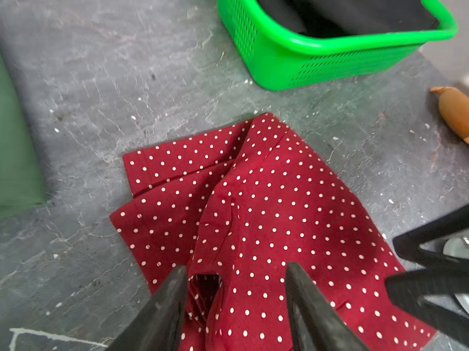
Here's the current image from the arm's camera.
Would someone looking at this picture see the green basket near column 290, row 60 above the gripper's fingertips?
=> Yes.
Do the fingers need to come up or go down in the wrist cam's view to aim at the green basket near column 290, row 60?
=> Up.
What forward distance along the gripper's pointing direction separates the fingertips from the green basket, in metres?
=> Approx. 0.198 metres.
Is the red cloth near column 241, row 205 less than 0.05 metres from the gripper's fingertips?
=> No.
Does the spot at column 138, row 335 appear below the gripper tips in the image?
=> Yes.
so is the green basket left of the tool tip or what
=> No.
